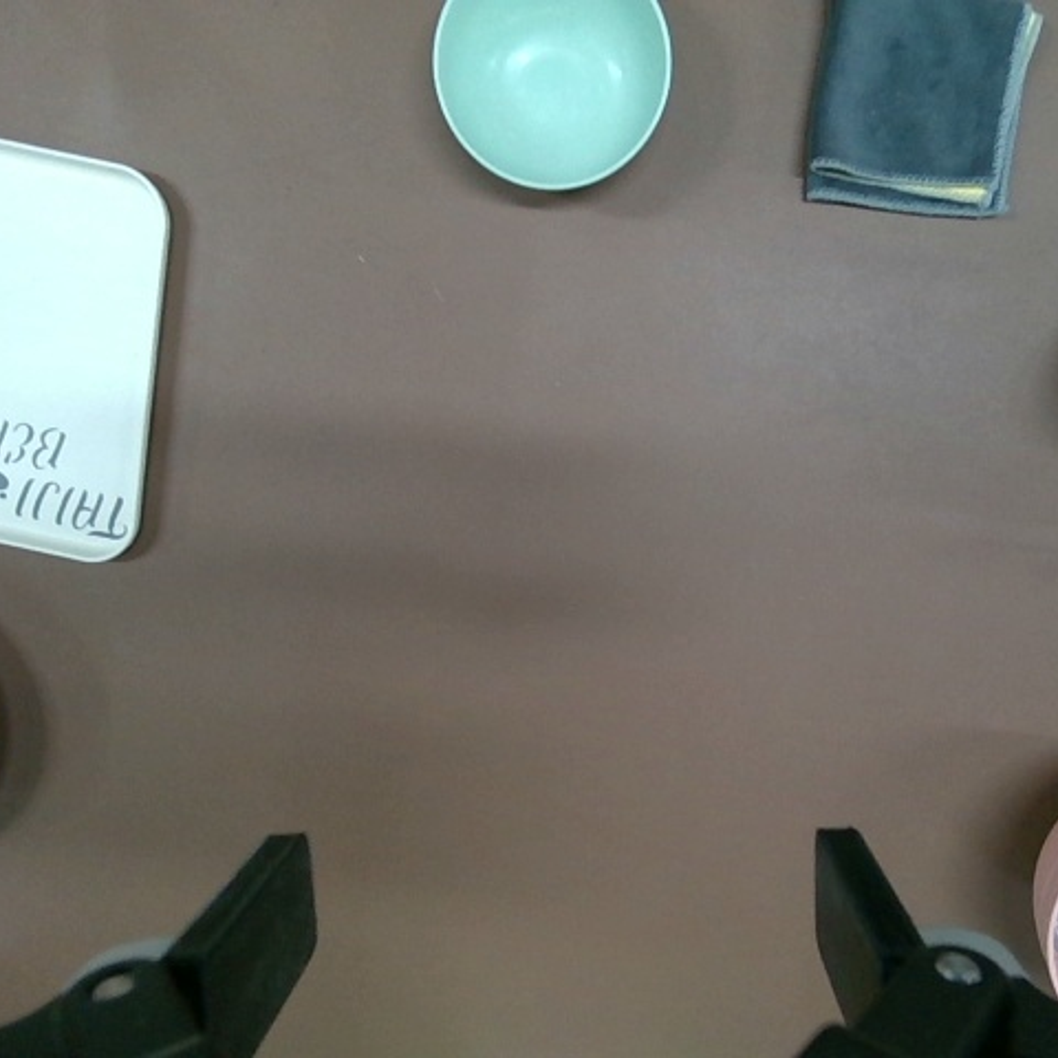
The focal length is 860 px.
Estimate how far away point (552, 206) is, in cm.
54.0
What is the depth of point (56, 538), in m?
0.592
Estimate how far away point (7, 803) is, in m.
0.636
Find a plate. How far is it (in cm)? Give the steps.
Position in the image: (40, 243)
Edges: (10, 543), (43, 148)
Size in pixels = sqrt((43 - 10)**2 + (543 - 148)**2) = 396 px
Physical size ~ 26.6 cm
Distance = focal length * physical size / size in pixels = 860 * 26.6 / 396 = 57.8 cm
